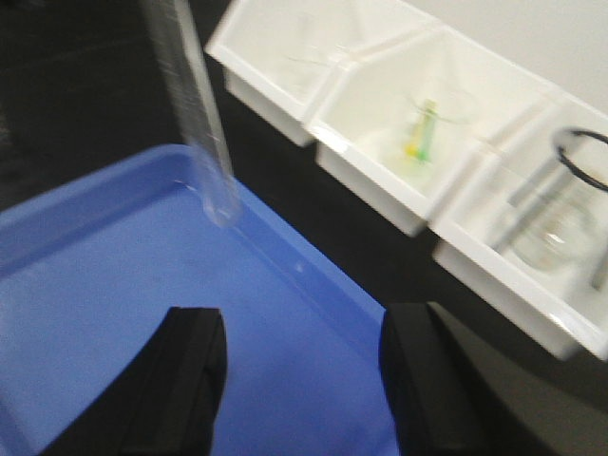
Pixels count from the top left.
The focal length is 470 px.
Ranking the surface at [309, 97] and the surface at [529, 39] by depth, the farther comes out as the surface at [529, 39].
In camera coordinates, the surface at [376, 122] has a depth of twenty-two inches.
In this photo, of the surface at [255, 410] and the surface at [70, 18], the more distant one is the surface at [70, 18].
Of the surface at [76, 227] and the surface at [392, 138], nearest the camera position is the surface at [76, 227].
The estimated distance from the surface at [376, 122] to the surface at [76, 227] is fourteen inches.
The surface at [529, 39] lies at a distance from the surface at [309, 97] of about eleven inches.
